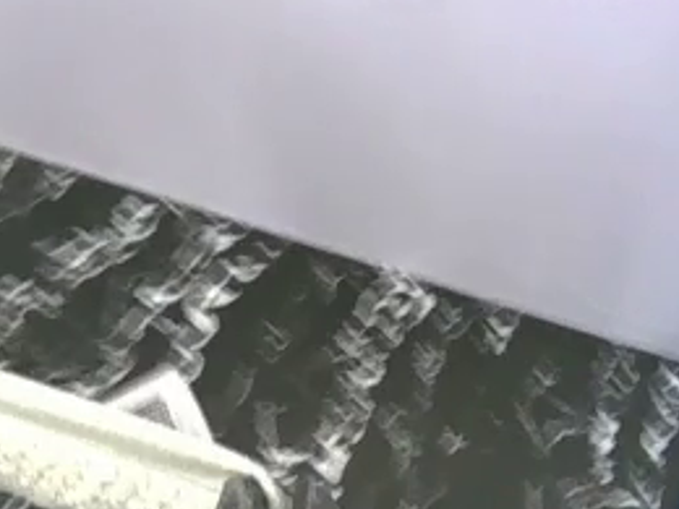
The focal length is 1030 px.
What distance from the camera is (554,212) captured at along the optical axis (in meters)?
0.70

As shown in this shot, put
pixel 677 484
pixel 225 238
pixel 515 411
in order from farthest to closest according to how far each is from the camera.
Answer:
pixel 225 238
pixel 515 411
pixel 677 484

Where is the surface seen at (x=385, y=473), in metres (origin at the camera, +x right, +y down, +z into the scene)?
(0.031, 0.150, 0.687)

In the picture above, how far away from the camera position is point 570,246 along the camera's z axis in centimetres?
71.7

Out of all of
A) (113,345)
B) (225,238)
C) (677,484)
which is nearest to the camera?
(677,484)

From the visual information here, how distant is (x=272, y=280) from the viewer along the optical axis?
81.6 cm

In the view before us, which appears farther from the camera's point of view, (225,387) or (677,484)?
(225,387)

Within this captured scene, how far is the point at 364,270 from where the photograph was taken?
820 mm

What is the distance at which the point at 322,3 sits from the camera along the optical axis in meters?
0.67

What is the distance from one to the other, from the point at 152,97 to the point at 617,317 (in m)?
0.39

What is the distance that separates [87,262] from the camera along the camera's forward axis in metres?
0.84

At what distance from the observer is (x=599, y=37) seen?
597mm

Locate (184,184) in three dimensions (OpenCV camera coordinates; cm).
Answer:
(-13.1, -5.7, 86.4)

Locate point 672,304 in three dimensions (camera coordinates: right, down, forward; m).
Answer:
(0.227, 0.035, 0.710)

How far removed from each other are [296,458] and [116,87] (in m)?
0.33

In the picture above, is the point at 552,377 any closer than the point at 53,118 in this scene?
Yes

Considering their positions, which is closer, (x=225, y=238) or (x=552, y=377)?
(x=552, y=377)

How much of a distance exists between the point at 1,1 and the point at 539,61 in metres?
0.43

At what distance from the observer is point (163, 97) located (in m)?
0.80

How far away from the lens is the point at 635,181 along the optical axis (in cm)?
65.4

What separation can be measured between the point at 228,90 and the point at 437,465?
0.31 m

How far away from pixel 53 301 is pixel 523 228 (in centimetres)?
37.1

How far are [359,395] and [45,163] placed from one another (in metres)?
0.39
